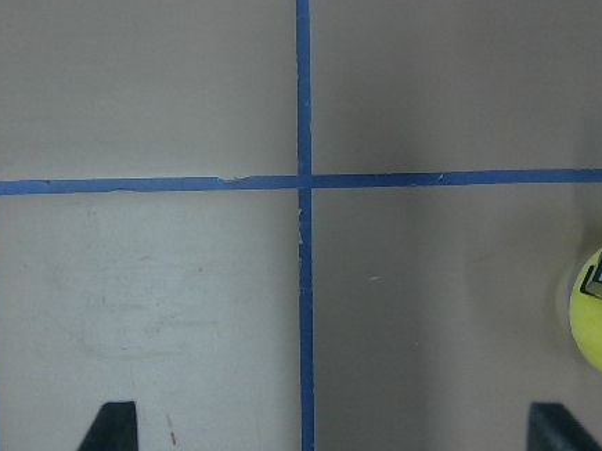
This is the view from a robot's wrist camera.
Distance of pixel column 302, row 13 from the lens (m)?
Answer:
0.458
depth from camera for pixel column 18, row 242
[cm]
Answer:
47.0
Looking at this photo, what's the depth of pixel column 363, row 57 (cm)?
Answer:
46.5
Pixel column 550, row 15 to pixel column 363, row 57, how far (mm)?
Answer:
140
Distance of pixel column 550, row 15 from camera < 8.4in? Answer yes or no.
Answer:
No
